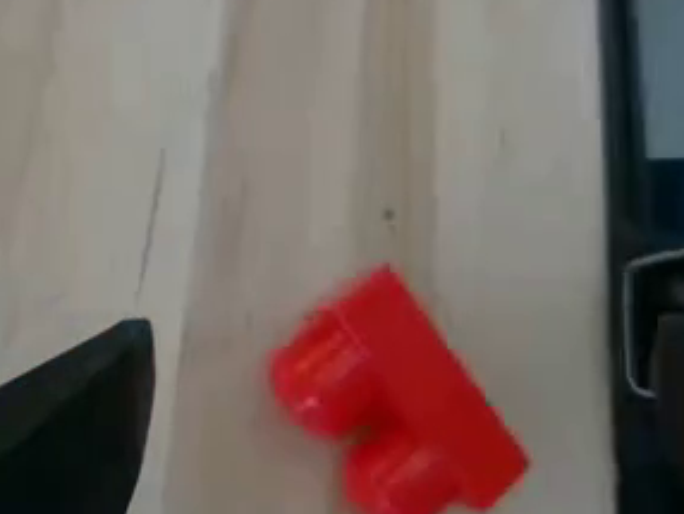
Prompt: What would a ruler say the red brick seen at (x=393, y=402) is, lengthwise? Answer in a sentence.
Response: The longest side of the red brick seen at (x=393, y=402) is approximately 59 millimetres.

